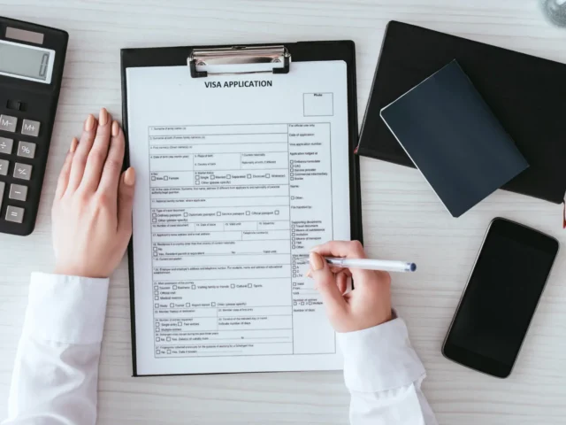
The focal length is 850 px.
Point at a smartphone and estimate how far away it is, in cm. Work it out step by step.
Pixel: (500, 297)
Edges: (472, 368), (527, 228)
Size in the image = √((527 - 472)² + (368 - 228)²) = 150 px
Real size ≈ 14.7 cm
Depth = focal length × real size / size in the image = 850 × 14.7 / 150 = 83.3 cm
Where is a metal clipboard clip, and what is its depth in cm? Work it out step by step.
Pixel: (240, 57)
Edges: (187, 62), (290, 58)
Size in the image = √((290 - 187)² + (62 - 58)²) = 103 px
Real size ≈ 9.9 cm
Depth = focal length × real size / size in the image = 850 × 9.9 / 103 = 81.7 cm
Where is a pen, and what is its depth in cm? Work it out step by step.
Pixel: (373, 264)
Edges: (326, 260), (416, 267)
Size in the image = √((416 - 326)² + (267 - 260)²) = 90 px
Real size ≈ 7.6 cm
Depth = focal length × real size / size in the image = 850 × 7.6 / 90 = 71.8 cm
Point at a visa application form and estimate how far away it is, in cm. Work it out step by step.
Pixel: (235, 215)
Edges: (222, 372), (246, 74)
Size in the image = √((246 - 222)² + (372 - 74)²) = 299 px
Real size ≈ 29.2 cm
Depth = focal length × real size / size in the image = 850 × 29.2 / 299 = 83.0 cm
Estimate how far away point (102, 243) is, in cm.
81.2
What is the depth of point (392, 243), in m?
0.837
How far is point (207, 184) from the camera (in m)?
0.833
